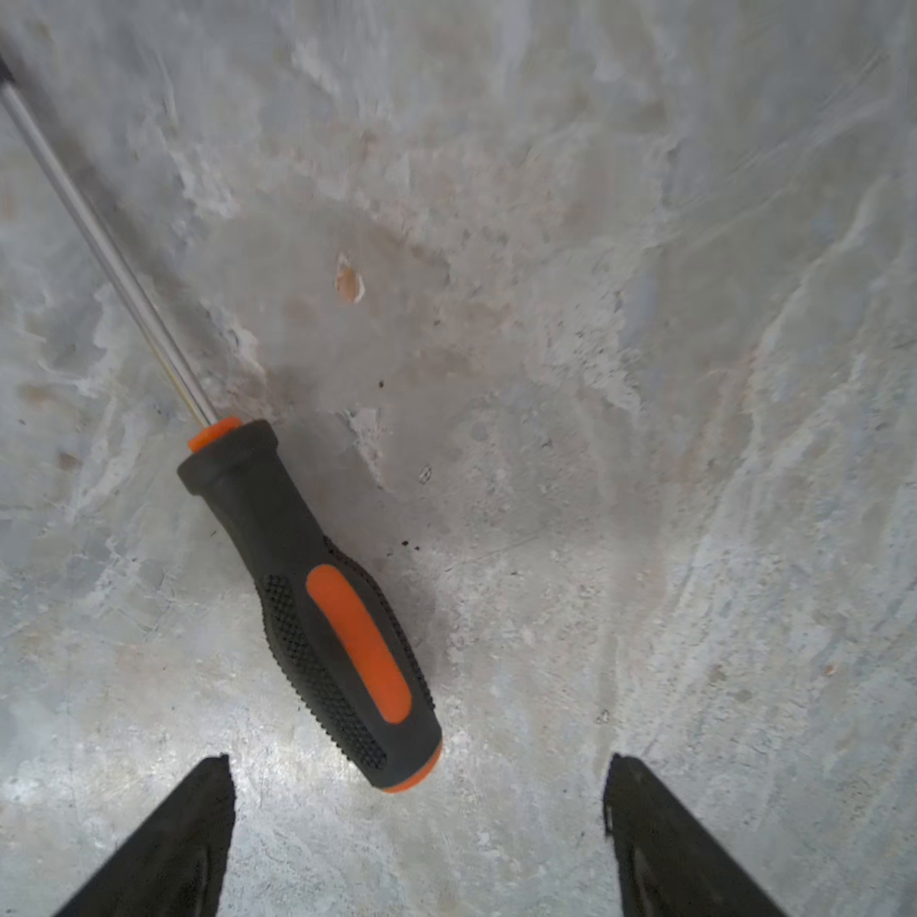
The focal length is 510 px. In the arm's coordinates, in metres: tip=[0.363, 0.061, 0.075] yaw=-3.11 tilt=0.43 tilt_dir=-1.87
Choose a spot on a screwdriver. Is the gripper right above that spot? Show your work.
Screwdriver: at (333, 632)
Spot straight below the gripper: (410, 685)
Error right in the image ≈ -0.019 m
Error up in the image ≈ 0.014 m
Image right, in the arm's axes = (cos(yaw), sin(yaw)) = (cos(-3.11), sin(-3.11)) = (-1.000, -0.032)
Image up, in the arm's axes = (-sin(yaw), cos(yaw)) = (0.032, -1.000)
Move = error right · image right + error up · image up = -0.019 · (-1.000, -0.032) + 0.014 · (0.032, -1.000) = (0.019, -0.013) m
New position = tip + move = (0.363, 0.061) + (0.019, -0.013) = (0.382, 0.048) m
Length of the move = √(0.019² + (-0.013)²) = 0.023 m
Lined up (within 0.02 m)? 0.023 ≥ 0.02, so no
